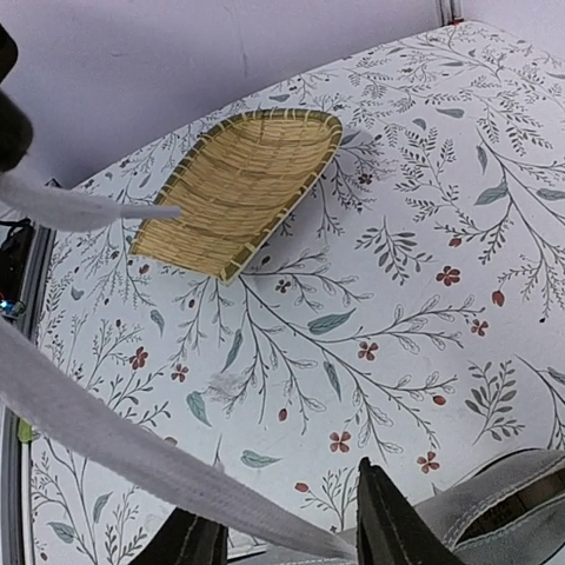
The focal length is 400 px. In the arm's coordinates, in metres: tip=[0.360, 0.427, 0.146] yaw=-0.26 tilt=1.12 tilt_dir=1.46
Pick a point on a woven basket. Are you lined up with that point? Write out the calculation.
Woven basket: pixel (248, 170)
Going straight down, the gripper lands at: (361, 514)
Error right in the picture ≈ -0.074 m
Error up in the picture ≈ 0.319 m
Picture right, in the arm's axes = (cos(yaw), sin(yaw)) = (cos(-0.26), sin(-0.26)) = (0.966, -0.257)
Picture up, in the arm's axes = (-sin(yaw), cos(yaw)) = (0.257, 0.966)
Move = error right × picture right + error up × picture up = -0.074 × (0.966, -0.257) + 0.319 × (0.257, 0.966) = (0.010, 0.327) m
Target = tip + move = (0.360, 0.427) + (0.010, 0.327) = (0.370, 0.754) m
Distance to move = √(0.010² + 0.327²) = 0.327 m
Lined up (within 0.02 m)? 0.327 ≥ 0.02, so no
